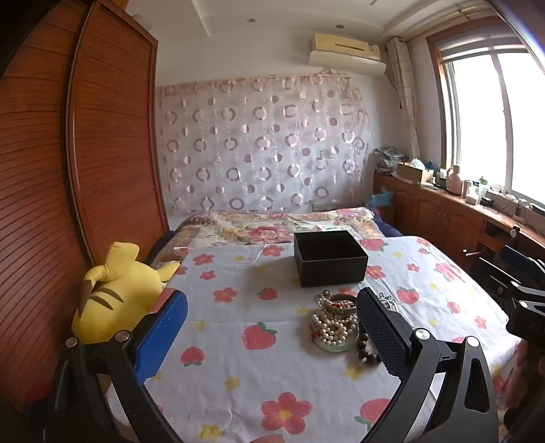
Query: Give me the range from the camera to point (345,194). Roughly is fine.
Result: about 2.2 m
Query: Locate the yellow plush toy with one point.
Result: (118,292)
